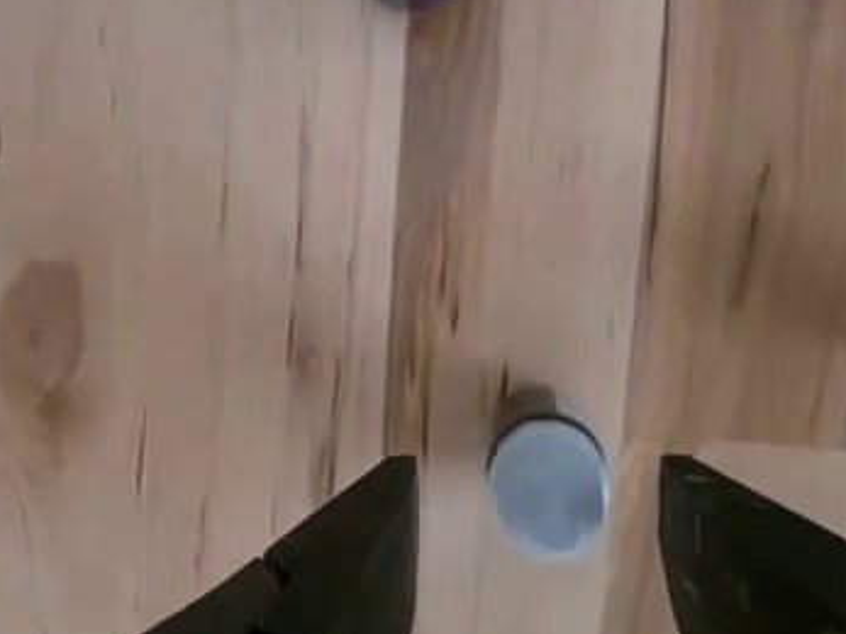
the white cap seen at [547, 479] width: 2cm.
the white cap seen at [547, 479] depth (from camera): 12cm.
